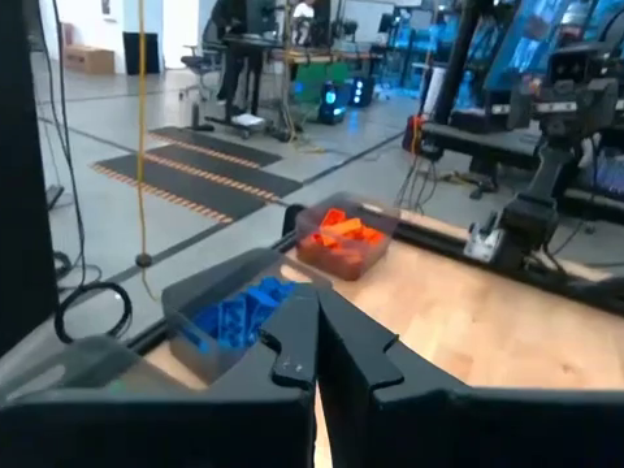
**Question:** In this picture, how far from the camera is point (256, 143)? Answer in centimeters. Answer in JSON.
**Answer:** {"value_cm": 463.3}

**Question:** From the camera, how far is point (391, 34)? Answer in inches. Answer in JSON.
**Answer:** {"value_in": 225.5}

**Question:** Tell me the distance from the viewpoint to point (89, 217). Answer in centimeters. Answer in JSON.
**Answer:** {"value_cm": 252.0}

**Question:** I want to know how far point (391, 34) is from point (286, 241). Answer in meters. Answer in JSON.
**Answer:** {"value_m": 5.725}

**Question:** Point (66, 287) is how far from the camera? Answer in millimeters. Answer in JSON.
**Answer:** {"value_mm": 1879}

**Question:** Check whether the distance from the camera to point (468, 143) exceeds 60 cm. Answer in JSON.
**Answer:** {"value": true}

